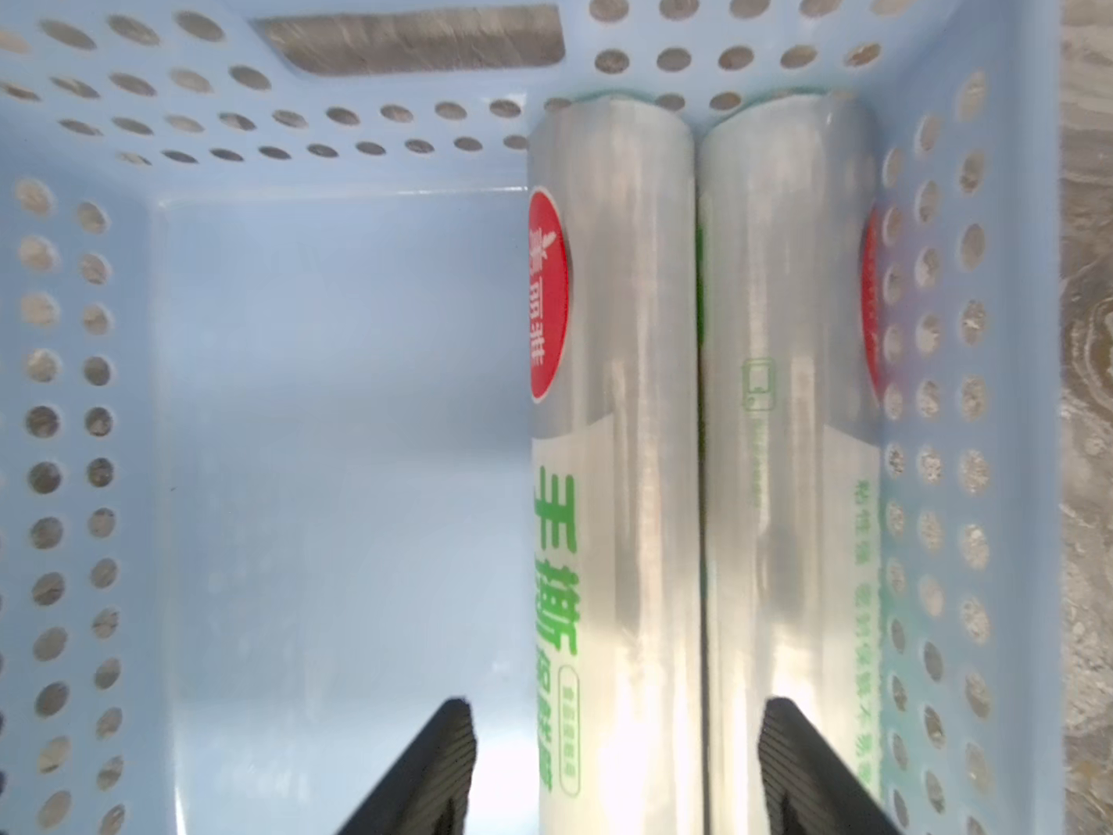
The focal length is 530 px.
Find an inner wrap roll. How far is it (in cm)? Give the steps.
Location: (609, 459)
Edges: (534, 505), (698, 502)
Apparent span = √((698 − 534)² + (505 − 502)²) = 164 px
Real span ≈ 4.4 cm
Distance = focal length × real span / apparent span = 530 × 4.4 / 164 = 14.2 cm
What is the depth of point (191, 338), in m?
0.179
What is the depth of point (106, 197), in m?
0.168
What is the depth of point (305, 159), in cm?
16.1
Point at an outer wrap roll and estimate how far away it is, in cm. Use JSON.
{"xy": [781, 459], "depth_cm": 13.4}
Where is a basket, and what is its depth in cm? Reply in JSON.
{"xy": [42, 381], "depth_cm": 15.0}
